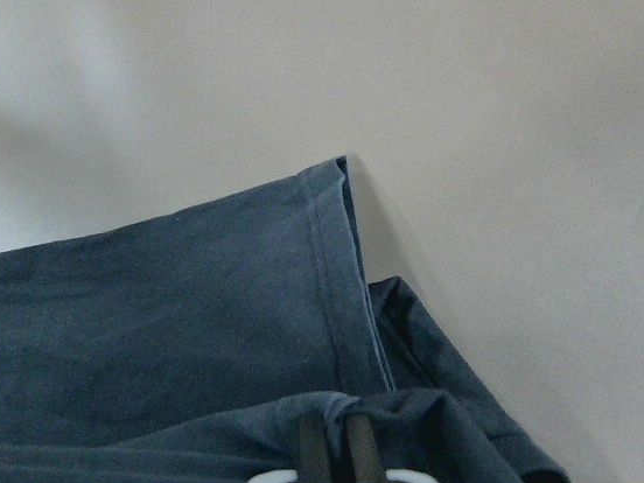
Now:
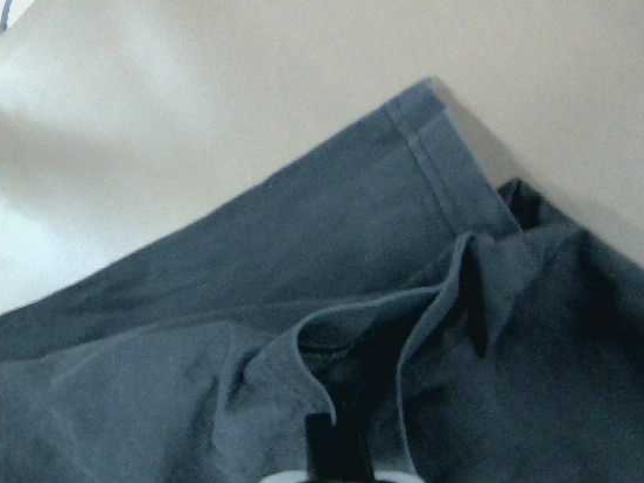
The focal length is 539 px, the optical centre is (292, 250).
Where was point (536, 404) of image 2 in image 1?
hidden
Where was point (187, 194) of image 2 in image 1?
[94, 194]
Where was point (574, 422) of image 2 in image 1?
out of view
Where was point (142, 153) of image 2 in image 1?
[60, 145]
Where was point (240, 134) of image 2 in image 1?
[159, 149]
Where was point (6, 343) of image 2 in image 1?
out of view
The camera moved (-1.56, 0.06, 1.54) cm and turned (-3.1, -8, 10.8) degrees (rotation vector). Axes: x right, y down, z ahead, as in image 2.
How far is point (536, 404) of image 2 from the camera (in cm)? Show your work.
Same point in image 1: hidden, so can't triangulate
Depth ≈ 19.3 cm
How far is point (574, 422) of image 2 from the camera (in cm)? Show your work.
Same point in image 1: out of view, so can't triangulate
Depth ≈ 18.7 cm
